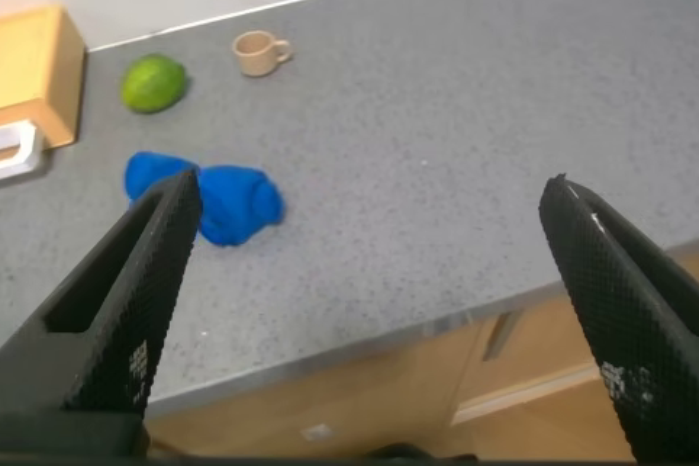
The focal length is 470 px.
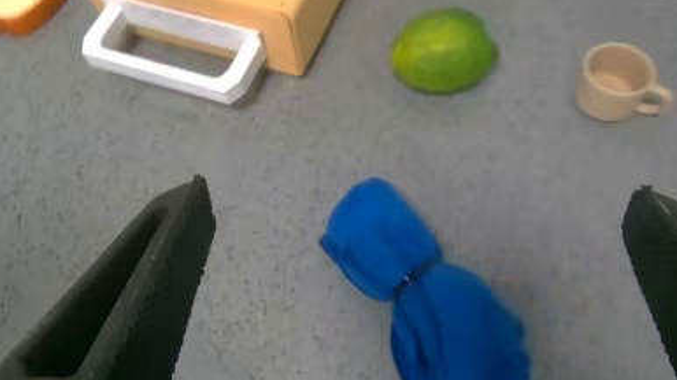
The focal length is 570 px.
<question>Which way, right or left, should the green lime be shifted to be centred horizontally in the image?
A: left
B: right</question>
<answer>A: left</answer>
